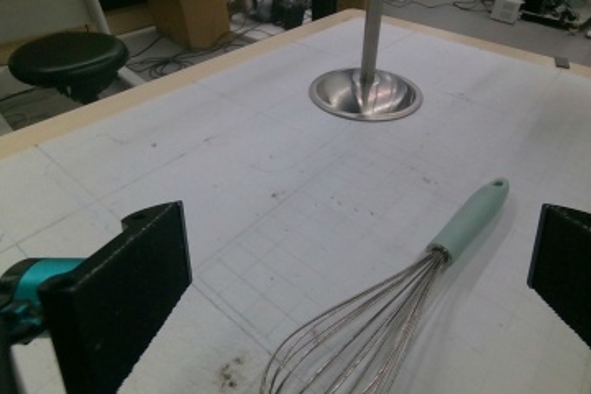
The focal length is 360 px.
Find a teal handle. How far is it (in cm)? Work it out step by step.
Position in the image: (478, 209)
Endpoints: (461, 209), (482, 227)
Apparent size = √((482 - 461)² + (227 - 209)²) = 28 px
Physical size ≈ 2.1 cm
Depth = focal length · physical size / apparent size = 360 · 2.1 / 28 = 27.0 cm
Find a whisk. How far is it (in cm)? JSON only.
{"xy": [342, 357], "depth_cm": 22.0}
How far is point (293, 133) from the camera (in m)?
0.40
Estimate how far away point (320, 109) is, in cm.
44.1
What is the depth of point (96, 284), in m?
0.06
